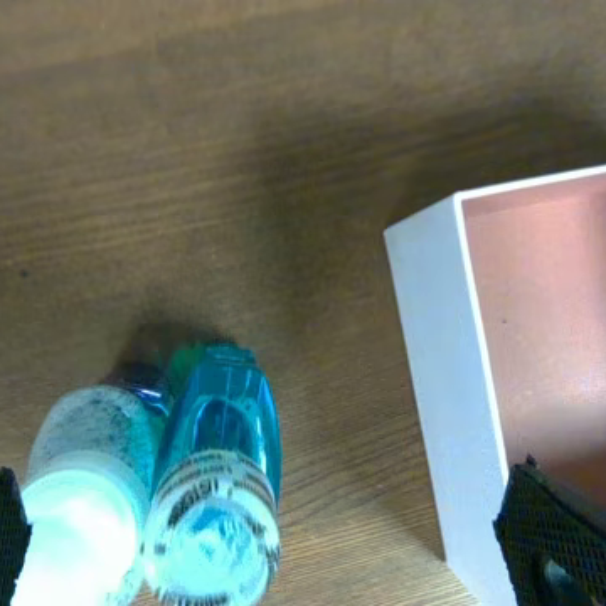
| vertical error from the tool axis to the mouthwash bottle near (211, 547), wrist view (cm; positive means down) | +2.8 |
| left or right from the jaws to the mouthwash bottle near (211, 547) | left |
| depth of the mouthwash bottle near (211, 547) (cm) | 11.9 |
